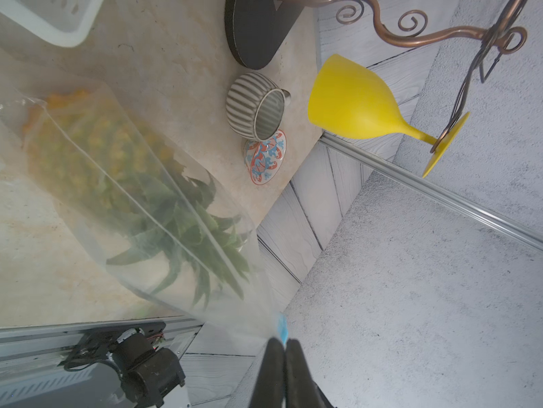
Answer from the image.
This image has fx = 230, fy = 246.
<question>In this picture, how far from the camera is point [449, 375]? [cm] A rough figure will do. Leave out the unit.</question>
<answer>59</answer>
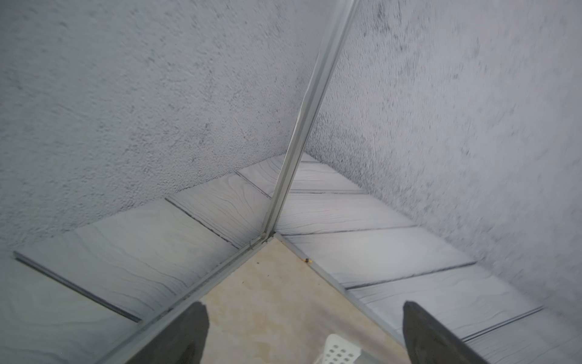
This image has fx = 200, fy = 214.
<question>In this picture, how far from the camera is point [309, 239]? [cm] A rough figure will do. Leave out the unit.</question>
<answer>54</answer>
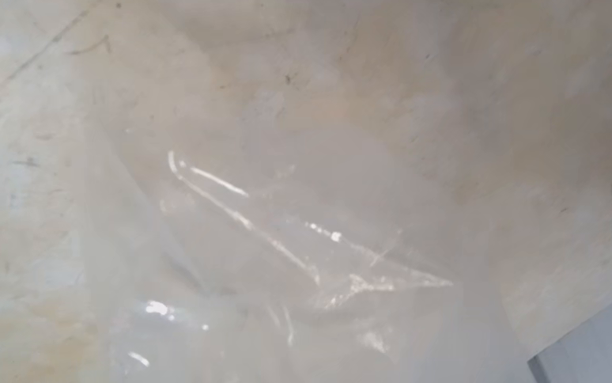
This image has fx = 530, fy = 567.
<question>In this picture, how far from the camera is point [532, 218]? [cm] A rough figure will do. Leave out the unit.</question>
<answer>28</answer>
